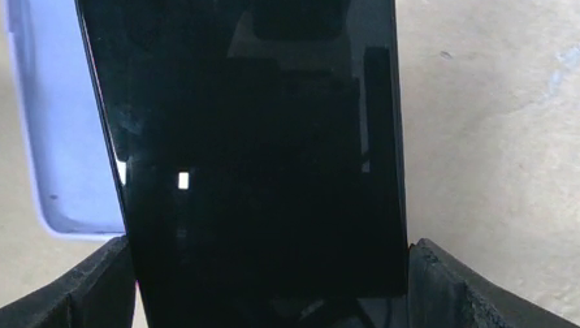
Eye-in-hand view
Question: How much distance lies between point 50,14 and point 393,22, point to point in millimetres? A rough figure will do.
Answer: 167 millimeters

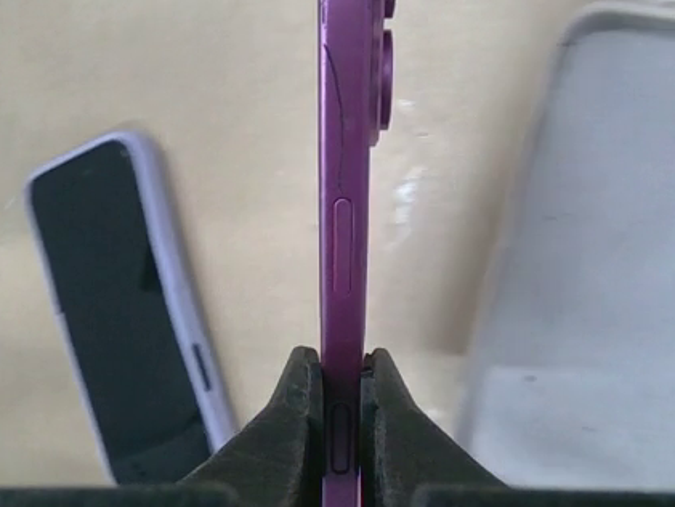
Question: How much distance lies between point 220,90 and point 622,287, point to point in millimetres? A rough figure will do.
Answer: 156 millimeters

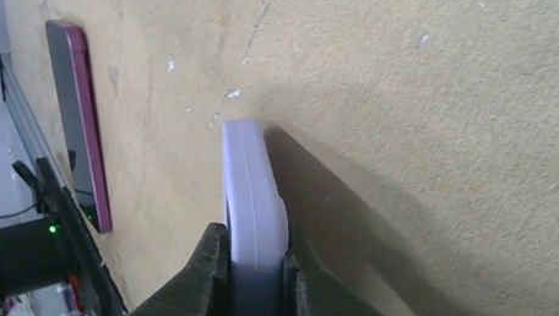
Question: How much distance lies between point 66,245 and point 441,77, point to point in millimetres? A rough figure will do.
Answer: 415 millimeters

